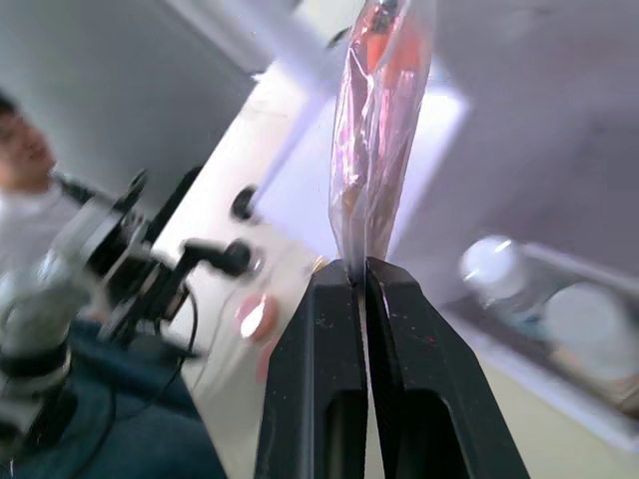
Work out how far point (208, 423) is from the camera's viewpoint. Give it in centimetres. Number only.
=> 43.2
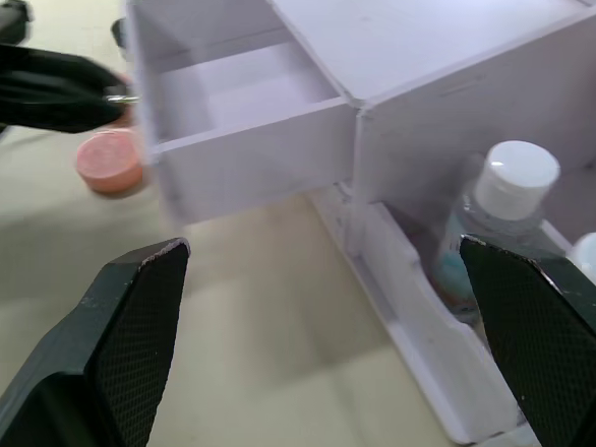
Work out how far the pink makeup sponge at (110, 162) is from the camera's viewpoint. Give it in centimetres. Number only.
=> 28.7
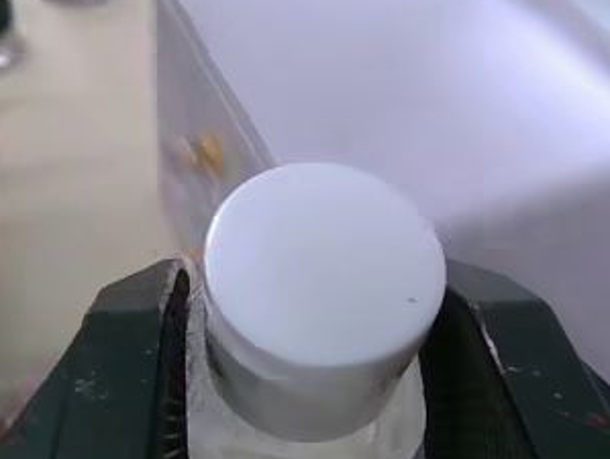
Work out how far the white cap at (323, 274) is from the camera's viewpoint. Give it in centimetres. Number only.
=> 7.7
